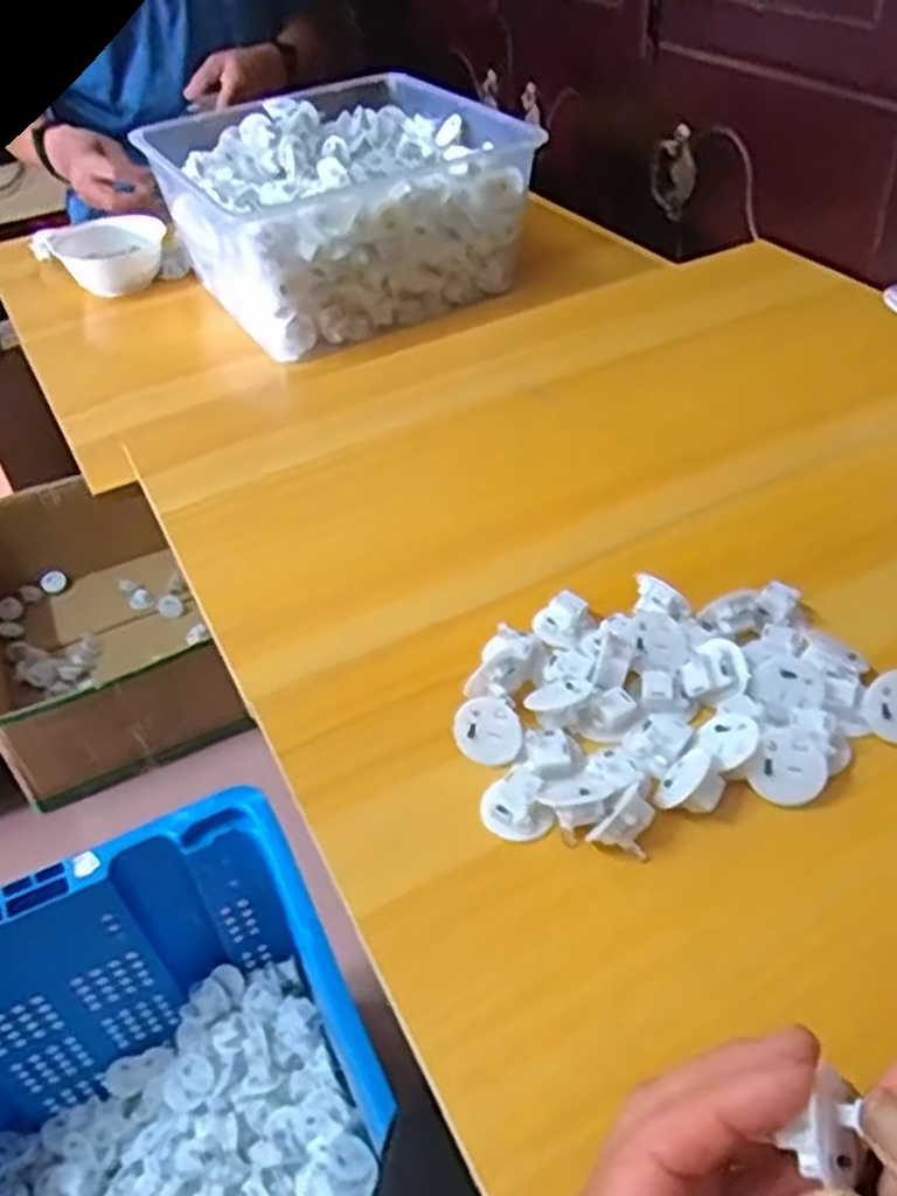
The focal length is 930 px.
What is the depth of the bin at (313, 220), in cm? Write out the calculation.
Edges: (176, 233), (546, 131)
Real size ≈ 37.6 cm
Apparent size = √((546 − 176)² + (233 − 131)²) = 384 px
Distance = focal length × real size / apparent size = 930 × 37.6 / 384 = 91.1 cm
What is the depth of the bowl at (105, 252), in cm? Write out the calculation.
Edges: (49, 254), (167, 227)
Real size ≈ 12.8 cm
Apparent size = √((167 − 49)² + (254 − 227)²) = 121 px
Distance = focal length × real size / apparent size = 930 × 12.8 / 121 = 98.4 cm
